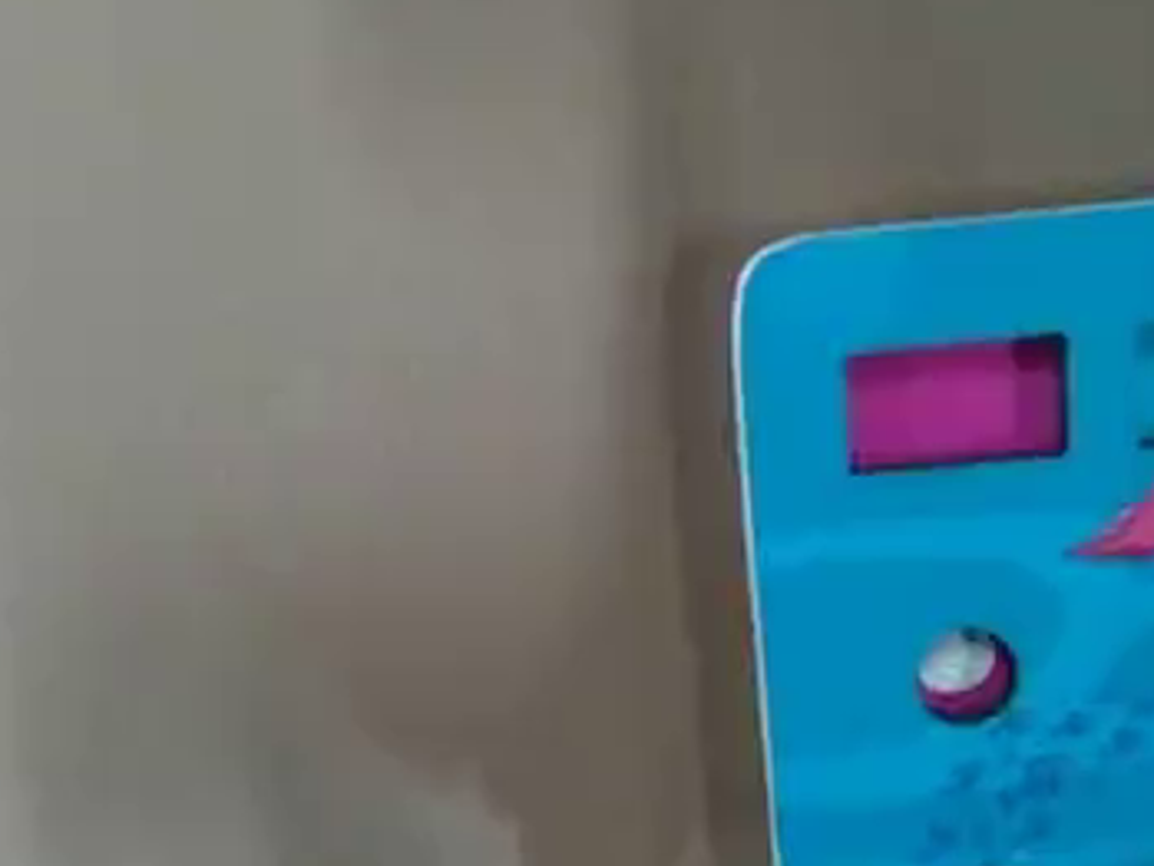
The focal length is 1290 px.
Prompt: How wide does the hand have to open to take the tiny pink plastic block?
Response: 1.3 cm

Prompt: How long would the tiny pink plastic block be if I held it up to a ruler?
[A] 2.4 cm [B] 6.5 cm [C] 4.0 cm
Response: A

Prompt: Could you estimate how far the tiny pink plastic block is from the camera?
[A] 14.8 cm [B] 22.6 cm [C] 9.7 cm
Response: A

